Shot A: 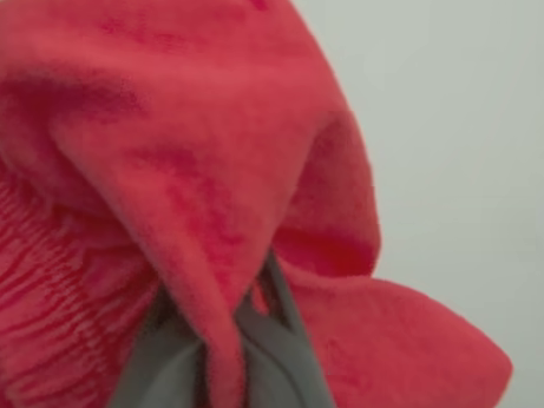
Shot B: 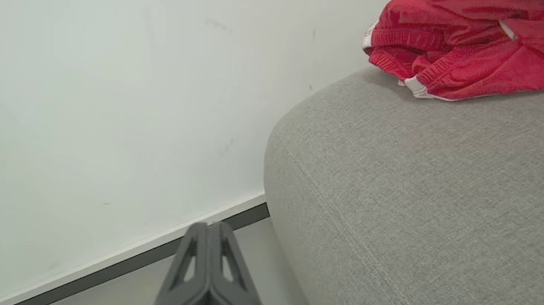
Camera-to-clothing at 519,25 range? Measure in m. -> It's roughly 0.306 m from the lens.
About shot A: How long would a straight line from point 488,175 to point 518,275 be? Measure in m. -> Around 0.116 m.
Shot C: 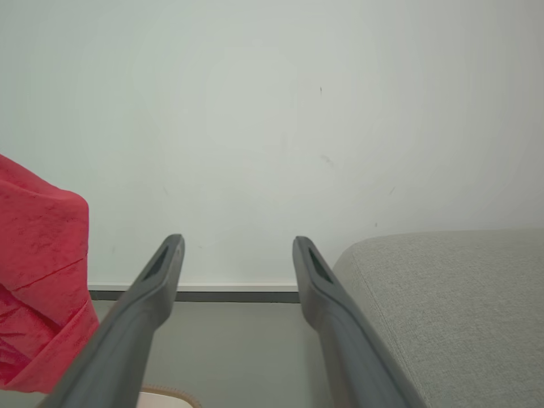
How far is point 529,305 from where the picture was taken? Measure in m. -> About 0.300 m from the camera.
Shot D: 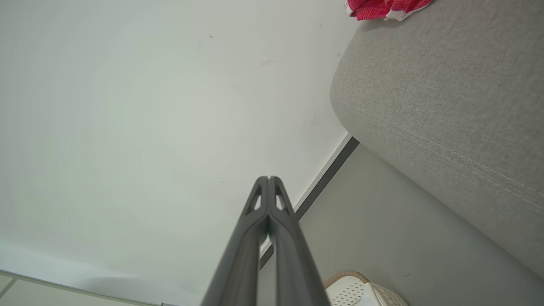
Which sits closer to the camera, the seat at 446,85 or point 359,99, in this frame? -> The seat at 446,85 is nearer the lens.
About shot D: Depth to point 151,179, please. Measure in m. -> Close to 0.722 m.
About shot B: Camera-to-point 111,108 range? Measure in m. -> I'd estimate 0.658 m.
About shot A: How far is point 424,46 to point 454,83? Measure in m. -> I'd say 0.048 m.
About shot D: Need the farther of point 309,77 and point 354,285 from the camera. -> Point 309,77 is further.
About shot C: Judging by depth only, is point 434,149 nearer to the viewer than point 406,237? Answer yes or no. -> No
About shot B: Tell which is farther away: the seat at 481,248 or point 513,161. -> Point 513,161 is deeper.
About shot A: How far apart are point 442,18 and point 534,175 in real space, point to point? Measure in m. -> About 0.185 m.
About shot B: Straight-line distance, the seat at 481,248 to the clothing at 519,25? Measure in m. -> Best guess: 0.180 m.
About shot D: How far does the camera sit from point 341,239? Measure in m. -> Roughly 0.671 m.
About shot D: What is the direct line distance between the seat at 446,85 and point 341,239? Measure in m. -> Estimated: 0.581 m.
